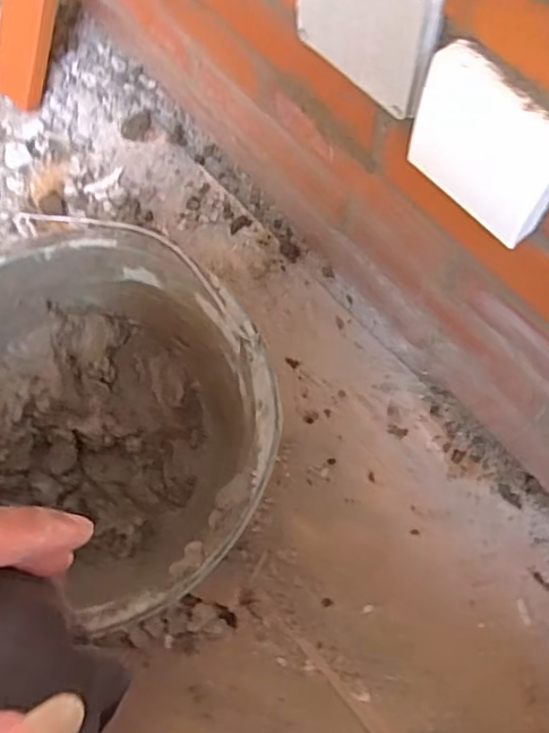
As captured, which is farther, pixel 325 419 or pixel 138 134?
pixel 138 134

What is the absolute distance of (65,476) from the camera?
0.55 m

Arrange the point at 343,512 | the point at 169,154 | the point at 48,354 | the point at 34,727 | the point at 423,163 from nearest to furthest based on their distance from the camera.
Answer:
the point at 34,727 → the point at 423,163 → the point at 48,354 → the point at 343,512 → the point at 169,154

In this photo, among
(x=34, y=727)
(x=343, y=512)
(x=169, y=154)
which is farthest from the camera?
(x=169, y=154)

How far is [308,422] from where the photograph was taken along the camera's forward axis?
2.064 ft

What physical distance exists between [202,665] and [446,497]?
0.25 meters

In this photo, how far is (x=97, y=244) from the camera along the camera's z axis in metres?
0.49

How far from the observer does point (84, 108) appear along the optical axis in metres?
0.76

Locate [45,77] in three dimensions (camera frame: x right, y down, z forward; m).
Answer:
(-0.263, -0.333, 0.750)

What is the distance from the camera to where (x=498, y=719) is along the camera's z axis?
53.7cm

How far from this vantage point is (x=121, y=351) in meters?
0.57

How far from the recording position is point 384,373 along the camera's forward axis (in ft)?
2.09

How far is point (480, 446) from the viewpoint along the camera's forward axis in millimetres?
615

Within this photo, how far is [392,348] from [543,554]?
0.23 m

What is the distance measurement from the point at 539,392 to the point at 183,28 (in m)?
0.47

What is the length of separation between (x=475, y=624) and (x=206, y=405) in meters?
0.30

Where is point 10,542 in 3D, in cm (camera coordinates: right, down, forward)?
(-7.9, 5.2, 20.6)

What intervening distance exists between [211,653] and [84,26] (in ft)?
2.40

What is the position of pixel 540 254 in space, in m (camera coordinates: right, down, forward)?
(0.161, -0.068, 0.382)

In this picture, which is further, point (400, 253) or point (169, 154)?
point (169, 154)

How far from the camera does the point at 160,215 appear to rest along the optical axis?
2.321 ft

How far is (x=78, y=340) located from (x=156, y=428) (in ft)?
0.33

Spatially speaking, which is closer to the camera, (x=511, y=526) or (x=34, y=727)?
(x=34, y=727)
